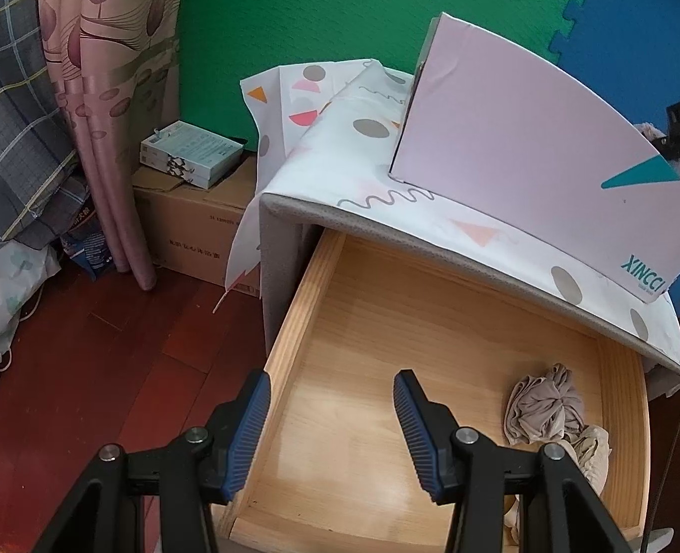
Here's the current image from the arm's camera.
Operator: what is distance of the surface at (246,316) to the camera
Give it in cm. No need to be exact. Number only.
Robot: 62
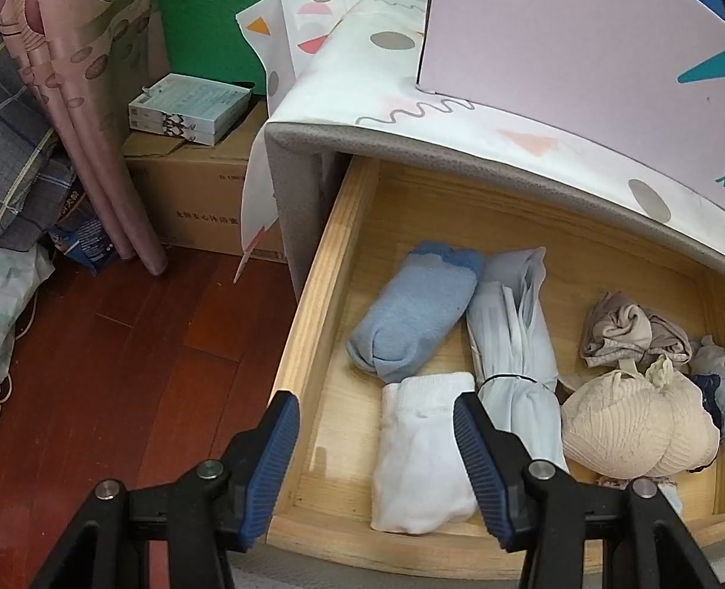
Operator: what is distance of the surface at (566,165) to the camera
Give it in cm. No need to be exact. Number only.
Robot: 15
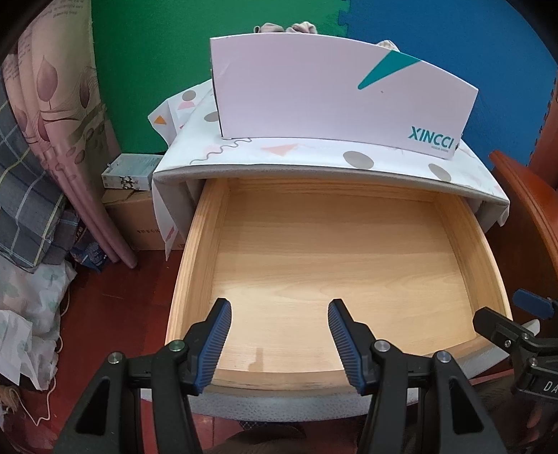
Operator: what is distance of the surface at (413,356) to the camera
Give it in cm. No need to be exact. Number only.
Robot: 6
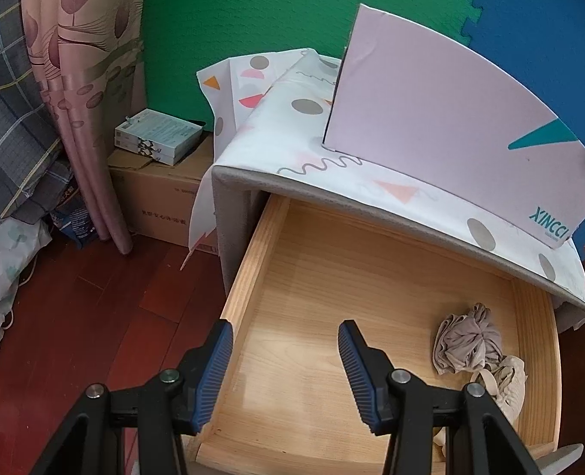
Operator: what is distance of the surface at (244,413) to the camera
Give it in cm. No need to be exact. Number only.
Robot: 19
